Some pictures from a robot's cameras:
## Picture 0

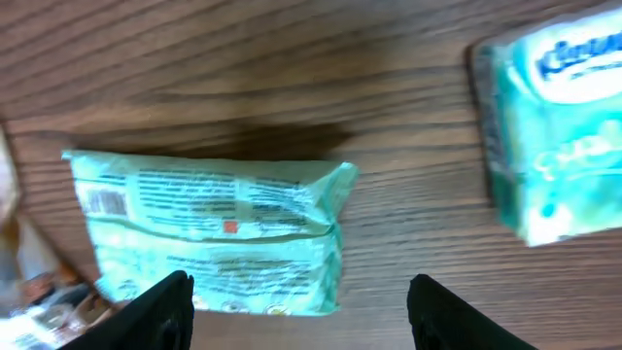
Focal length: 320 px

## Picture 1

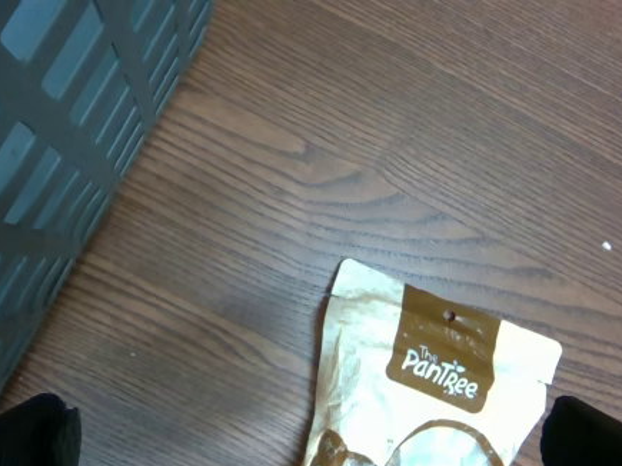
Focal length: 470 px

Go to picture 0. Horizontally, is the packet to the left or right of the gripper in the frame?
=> Left.
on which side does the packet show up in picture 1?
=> Right.
